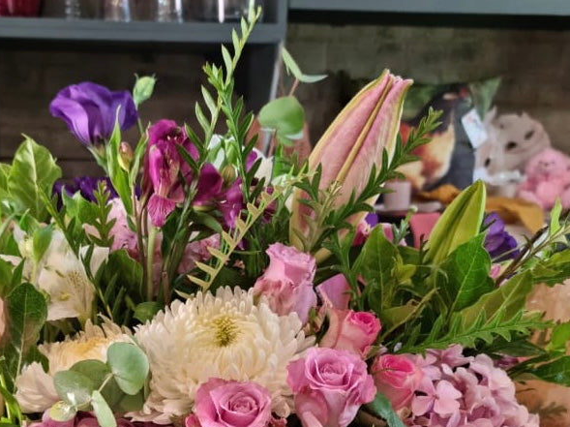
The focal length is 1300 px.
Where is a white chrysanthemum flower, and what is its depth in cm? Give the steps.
Pixel: (218, 350)
Edge pixels: (150, 363), (303, 332)
Size in pixels = √((303 - 150)² + (363 - 332)²) = 156 px
Real size ≈ 8.3 cm
Distance from the camera = focal length × real size / size in pixels = 1300 × 8.3 / 156 = 69.2 cm
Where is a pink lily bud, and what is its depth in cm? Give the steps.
Pixel: (358, 138)
Edge pixels: (296, 229), (399, 76)
Size in pixels = √((399 - 296)² + (229 - 76)²) = 184 px
Real size ≈ 10.7 cm
Distance from the camera = focal length × real size / size in pixels = 1300 × 10.7 / 184 = 75.6 cm
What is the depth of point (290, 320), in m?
0.70
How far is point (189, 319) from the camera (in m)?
0.69
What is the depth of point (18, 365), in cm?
70.5
